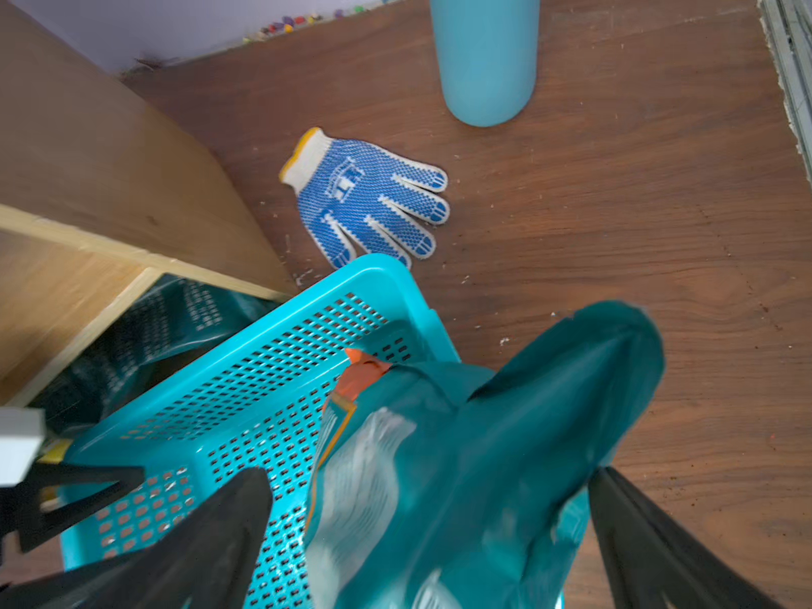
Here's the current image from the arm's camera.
The blue vase @ (485, 62) is out of line with the gripper, and to fix that it must be moved in the image to the left.
The dark bag @ (160, 327) sits, compared with the blue glove @ (367, 200), to the left in the photo.
Considering only the image's vertical axis, the way the blue vase @ (485, 62) lies from the dark bag @ (160, 327) is up.
Toward the blue vase @ (485, 62), the blue glove @ (367, 200) must move in the image in this vertical direction: up.
